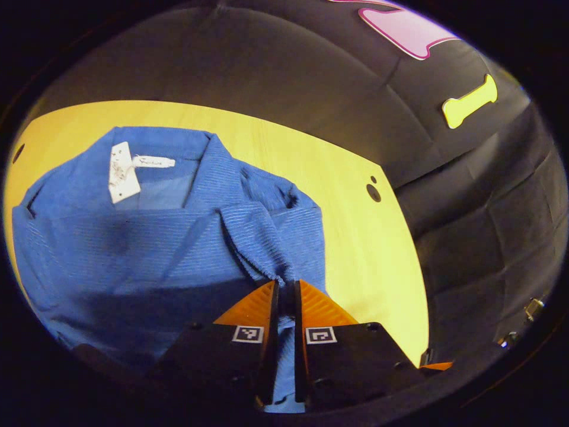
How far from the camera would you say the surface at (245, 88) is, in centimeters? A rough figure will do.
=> 24
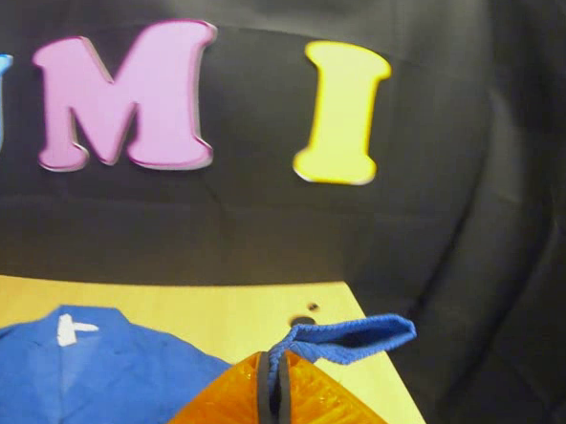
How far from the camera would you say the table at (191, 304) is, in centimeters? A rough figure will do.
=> 61
